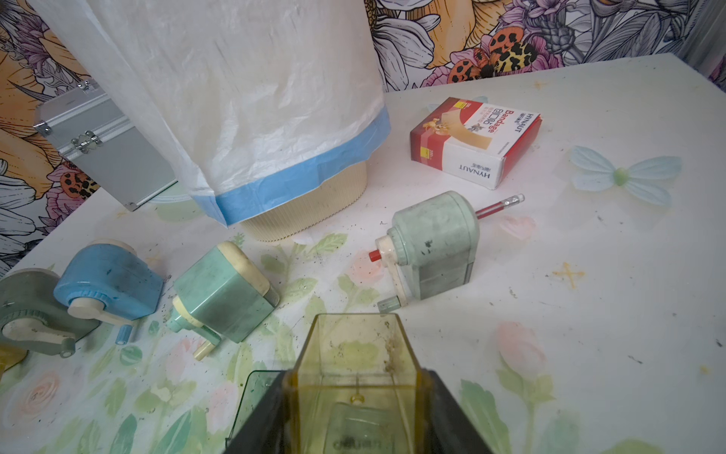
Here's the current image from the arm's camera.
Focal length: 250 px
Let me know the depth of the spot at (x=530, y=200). I'd estimate 30.3 centimeters.
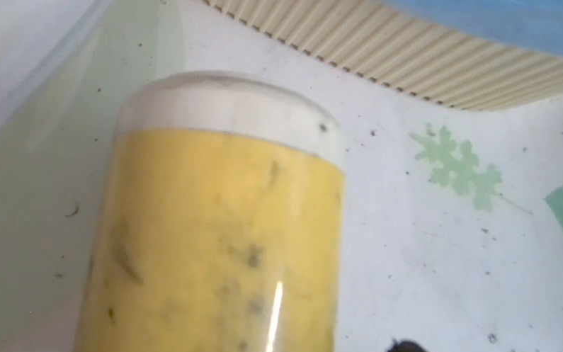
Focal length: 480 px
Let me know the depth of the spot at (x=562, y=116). I'd estimate 22.0 centimeters.
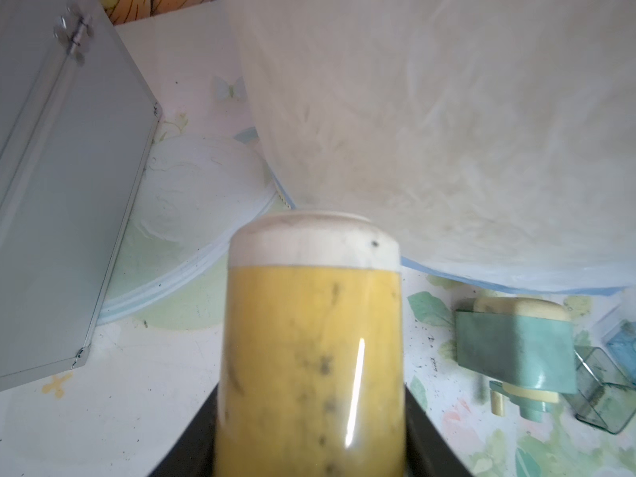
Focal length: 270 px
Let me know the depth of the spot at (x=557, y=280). I'd estimate 16.5 centimeters.
